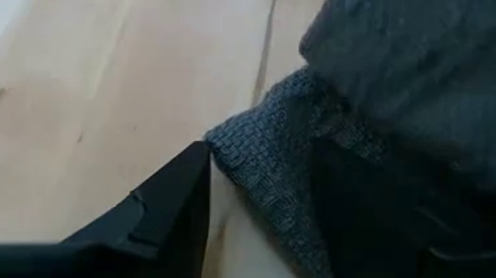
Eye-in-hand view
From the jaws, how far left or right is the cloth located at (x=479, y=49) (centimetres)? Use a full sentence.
The left-right offset of the cloth located at (x=479, y=49) with respect to the end effector is 4.5 cm to the right.
